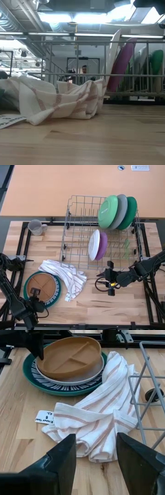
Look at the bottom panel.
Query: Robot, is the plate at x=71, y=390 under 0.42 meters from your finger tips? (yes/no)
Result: yes
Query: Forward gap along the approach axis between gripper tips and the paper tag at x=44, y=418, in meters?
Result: around 0.243 meters
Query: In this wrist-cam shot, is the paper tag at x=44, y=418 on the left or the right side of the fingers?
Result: left
